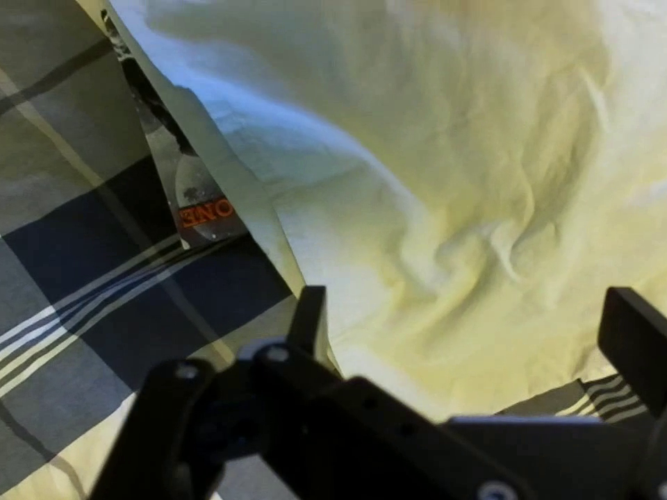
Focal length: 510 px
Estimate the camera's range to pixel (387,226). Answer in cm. 37.8 centimeters
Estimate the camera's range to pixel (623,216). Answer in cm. 33.0 centimeters
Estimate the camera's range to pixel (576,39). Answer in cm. 30.6 centimeters
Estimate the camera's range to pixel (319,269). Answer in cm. 38.9 centimeters
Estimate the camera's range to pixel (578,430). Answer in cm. 9.0 centimeters
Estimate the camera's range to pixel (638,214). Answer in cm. 33.0 centimeters
